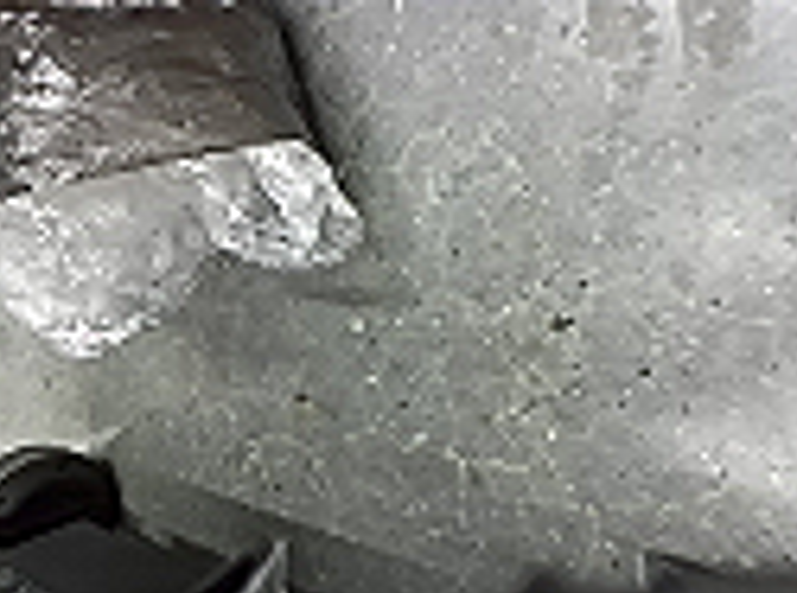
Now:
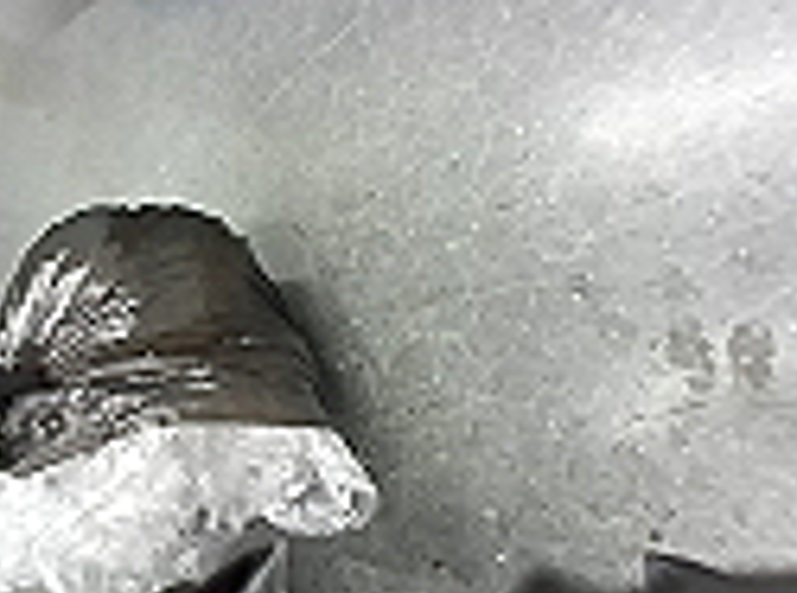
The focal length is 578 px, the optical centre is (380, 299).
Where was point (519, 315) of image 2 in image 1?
[383, 31]
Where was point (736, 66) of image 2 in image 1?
out of view
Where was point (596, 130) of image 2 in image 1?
out of view
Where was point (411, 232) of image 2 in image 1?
out of view
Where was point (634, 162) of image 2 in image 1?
out of view
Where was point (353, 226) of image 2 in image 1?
out of view
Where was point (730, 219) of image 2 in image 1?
out of view
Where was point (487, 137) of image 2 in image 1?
out of view
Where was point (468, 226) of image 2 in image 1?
out of view
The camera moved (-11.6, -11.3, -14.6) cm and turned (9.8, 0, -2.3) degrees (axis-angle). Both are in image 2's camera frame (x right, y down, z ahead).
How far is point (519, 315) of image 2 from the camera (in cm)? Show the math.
Same point in image 1: (383, 31)
Lens distortion: small
Corrected for the turn = (383, 31) rotated by (-9.8, 0, 2.3) degrees = (391, 144)
Disparity in y = 144 - 315 = -171 px
Pixels from centre = 144 - 299 = -155 px
Depth = (focal length * move down - pixels from centre * move ahead) / disparity = (578 * (-11.3) - (-155) * (-14.6)) / (-171) = (-6531.4 - 2263) / (-171) = -8794.4 / (-171) = 51.4 cm
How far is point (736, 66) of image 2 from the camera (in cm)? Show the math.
Same point in image 1: out of view, so can't triangulate
Depth ≈ 42.0 cm
